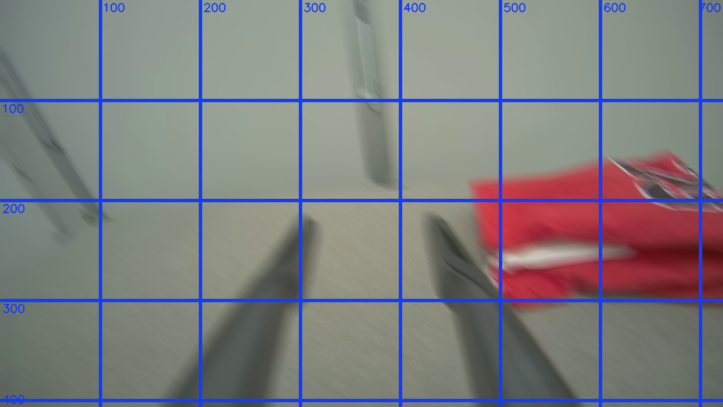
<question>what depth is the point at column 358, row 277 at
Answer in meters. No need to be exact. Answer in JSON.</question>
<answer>{"estimate_m": 0.27}</answer>
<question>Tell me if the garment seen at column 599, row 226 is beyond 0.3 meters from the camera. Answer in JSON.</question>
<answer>{"estimate": false}</answer>
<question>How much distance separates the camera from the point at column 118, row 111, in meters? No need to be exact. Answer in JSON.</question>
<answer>{"estimate_m": 0.65}</answer>
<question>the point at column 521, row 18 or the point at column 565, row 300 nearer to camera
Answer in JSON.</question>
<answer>{"estimate": "point at column 565, row 300"}</answer>
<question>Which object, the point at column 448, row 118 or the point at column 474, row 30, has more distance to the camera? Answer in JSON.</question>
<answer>{"estimate": "point at column 448, row 118"}</answer>
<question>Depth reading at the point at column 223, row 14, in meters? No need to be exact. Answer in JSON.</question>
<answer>{"estimate_m": 0.51}</answer>
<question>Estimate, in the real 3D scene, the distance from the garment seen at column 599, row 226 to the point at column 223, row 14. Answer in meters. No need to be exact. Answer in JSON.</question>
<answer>{"estimate_m": 0.65}</answer>
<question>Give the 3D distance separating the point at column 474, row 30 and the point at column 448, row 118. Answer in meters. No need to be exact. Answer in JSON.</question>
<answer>{"estimate_m": 0.16}</answer>
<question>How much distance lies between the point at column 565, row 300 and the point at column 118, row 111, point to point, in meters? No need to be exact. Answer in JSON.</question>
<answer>{"estimate_m": 0.91}</answer>
